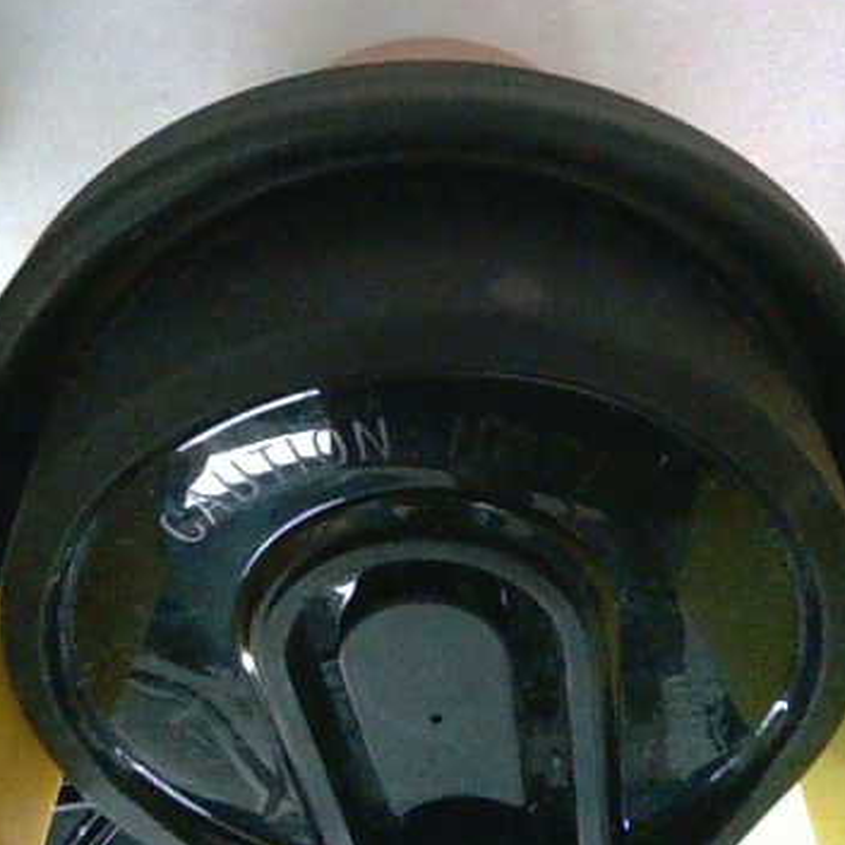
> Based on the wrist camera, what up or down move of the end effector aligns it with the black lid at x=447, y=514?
2.7 cm up
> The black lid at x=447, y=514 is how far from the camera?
6.9 cm
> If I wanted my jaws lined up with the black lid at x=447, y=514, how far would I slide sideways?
0.1 cm right
